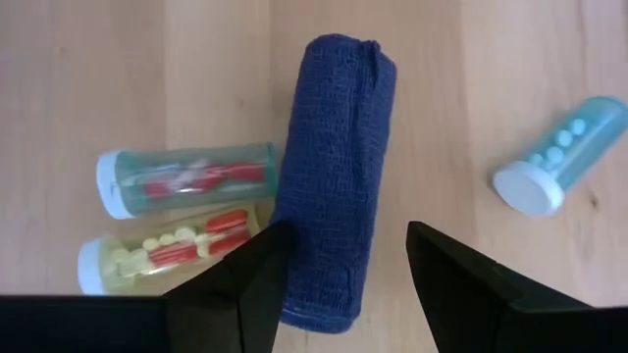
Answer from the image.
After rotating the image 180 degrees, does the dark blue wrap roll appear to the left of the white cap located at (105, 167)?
yes
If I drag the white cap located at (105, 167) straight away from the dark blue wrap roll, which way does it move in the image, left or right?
left
